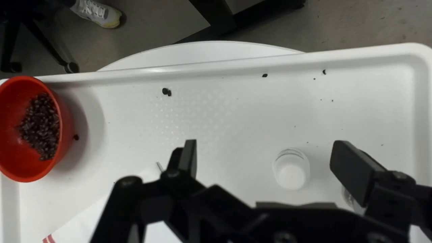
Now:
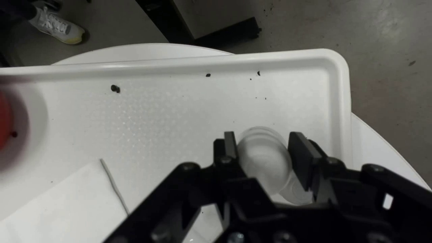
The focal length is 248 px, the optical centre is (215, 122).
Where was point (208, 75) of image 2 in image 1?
[264, 75]
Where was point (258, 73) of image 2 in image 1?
[324, 72]
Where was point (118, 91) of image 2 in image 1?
[169, 94]
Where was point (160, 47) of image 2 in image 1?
[209, 46]
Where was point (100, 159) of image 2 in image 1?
[156, 162]
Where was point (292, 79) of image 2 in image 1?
[366, 77]
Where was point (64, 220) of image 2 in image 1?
hidden
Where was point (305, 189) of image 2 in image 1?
on the gripper
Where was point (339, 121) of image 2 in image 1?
[427, 129]
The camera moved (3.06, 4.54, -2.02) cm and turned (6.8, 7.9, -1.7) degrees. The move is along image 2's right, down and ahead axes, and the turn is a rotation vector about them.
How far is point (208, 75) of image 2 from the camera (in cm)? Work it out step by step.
In image 1: (264, 75)
Lens distortion: small
With the camera's turn undone = (264, 75) rotated by (-6.8, -7.9, 1.7) degrees = (230, 106)
Shift in y = 106 − 75 = 31 px
Pixels from centre = 106 − 122 = -16 px
Depth = (focal length × move down − pixels from centre × move ahead) / shift = (248 × 4.54 − (-16) × (-2.02)) / 31 = (1125.92 − 32.32) / 31 = 1093.6 / 31 = 35.3 cm
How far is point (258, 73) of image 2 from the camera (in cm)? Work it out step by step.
In image 1: (324, 72)
Lens distortion: small
With the camera's turn undone = (324, 72) rotated by (-6.8, -7.9, 1.7) degrees = (285, 106)
Shift in y = 106 − 73 = 33 px
Pixels from centre = 106 − 122 = -16 px
Depth = (focal length × move down − pixels from centre × move ahead) / shift = (248 × 4.54 − (-16) × (-2.02)) / 33 = (1125.92 − 32.32) / 33 = 1093.6 / 33 = 33.1 cm
